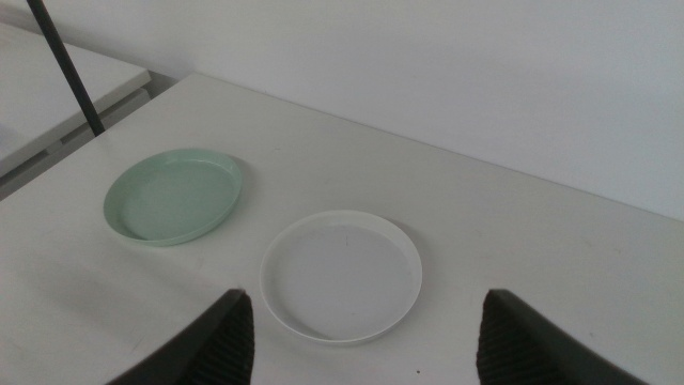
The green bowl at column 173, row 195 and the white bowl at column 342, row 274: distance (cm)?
28.1 centimeters.

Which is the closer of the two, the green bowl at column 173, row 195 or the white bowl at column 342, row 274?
The white bowl.

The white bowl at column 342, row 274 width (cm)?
18.4 centimeters.

